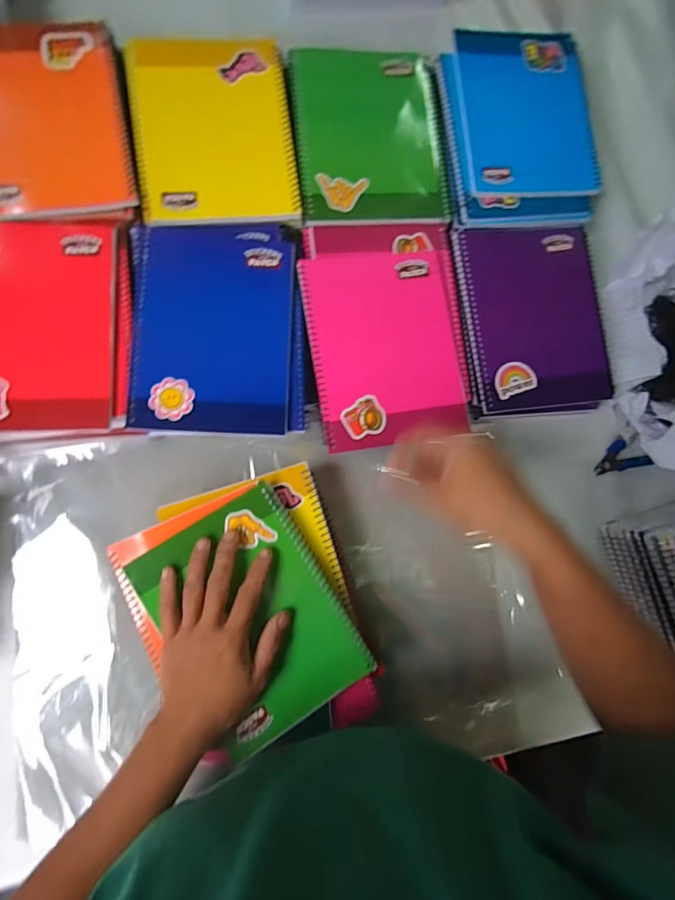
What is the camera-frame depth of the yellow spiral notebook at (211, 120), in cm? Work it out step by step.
Edges: (209, 40), (209, 223)
Physical size across the view: about 18.9 cm
Size in the image = 223 - 40 = 183 px
Focal length: about 420 px
Distance from the camera = focal length * physical size / size in the image = 420 * 18.9 / 183 = 43.4 cm
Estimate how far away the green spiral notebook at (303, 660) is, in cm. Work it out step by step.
Edges: (184, 525), (302, 723)
Physical size across the view: about 20.7 cm
Size in the image = sqrt((302 - 184)^2 + (723 - 525)^2) = 230 px
Distance from the camera = focal length * physical size / size in the image = 420 * 20.7 / 230 = 37.8 cm
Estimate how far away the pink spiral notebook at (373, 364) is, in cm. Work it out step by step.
Edges: (357, 253), (389, 445)
Physical size across the view: about 19.7 cm
Size in the image = sqrt((389 - 357)^2 + (445 - 253)^2) = 195 px
Distance from the camera = focal length * physical size / size in the image = 420 * 19.7 / 195 = 42.4 cm
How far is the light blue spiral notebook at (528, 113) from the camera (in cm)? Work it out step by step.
Edges: (526, 32), (526, 197)
Physical size across the view: about 18.5 cm
Size in the image = 197 - 32 = 165 px
Distance from the camera = focal length * physical size / size in the image = 420 * 18.5 / 165 = 47.1 cm
